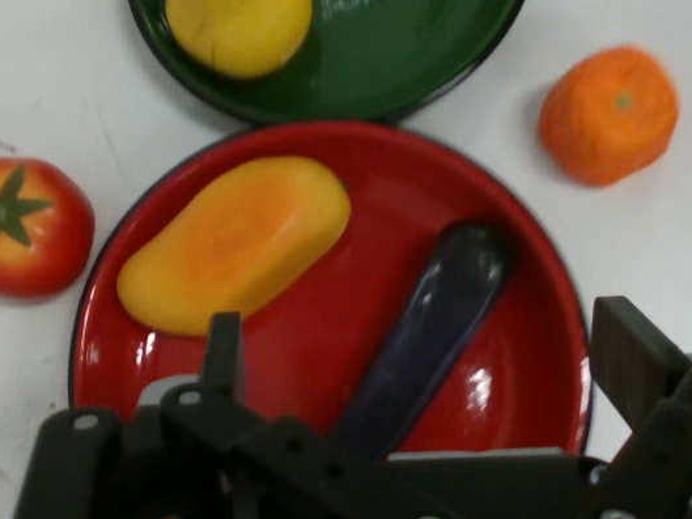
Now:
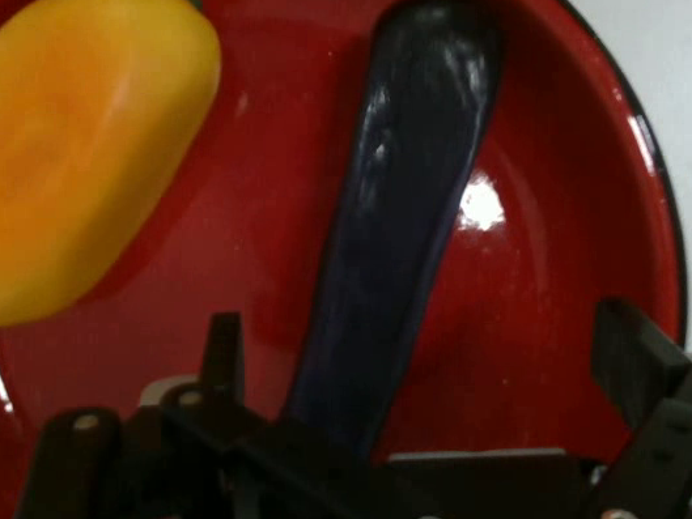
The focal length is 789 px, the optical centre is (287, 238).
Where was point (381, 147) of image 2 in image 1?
[428, 295]
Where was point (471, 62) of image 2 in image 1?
[493, 264]
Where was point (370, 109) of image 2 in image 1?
[427, 273]
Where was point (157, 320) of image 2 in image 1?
[257, 363]
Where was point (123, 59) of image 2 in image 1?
[299, 203]
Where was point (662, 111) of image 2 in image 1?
hidden
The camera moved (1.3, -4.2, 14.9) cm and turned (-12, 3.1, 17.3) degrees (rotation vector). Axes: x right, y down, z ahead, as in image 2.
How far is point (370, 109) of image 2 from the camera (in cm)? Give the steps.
In image 1: (427, 273)
Lens distortion: small
Corrected for the turn = (427, 273) rotated by (12, -3.1, -17.3) degrees = (365, 72)
Parallax in y = 72 − 109 = -37 px
Pixels from centre = 72 − 238 = -166 px
Depth = (focal length × move down − pixels from centre × move ahead) / parallax = (789 × (-4.2) − (-166) × 14.9) / (-37) = (-3313.8 − (-2473.4)) / (-37) = -840.4 / (-37) = 22.7 cm
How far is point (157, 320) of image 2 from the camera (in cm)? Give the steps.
In image 1: (257, 363)
Lens distortion: small
Corrected for the turn = (257, 363) rotated by (12, -3.1, -17.3) degrees = (229, 209)
Parallax in y = 209 − 320 = -111 px
Pixels from centre = 209 − 238 = -29 px
Depth = (focal length × move down − pixels from centre × move ahead) / parallax = (789 × (-4.2) − (-29) × 14.9) / (-111) = (-3313.8 − (-432.1)) / (-111) = -2881.7 / (-111) = 26.0 cm
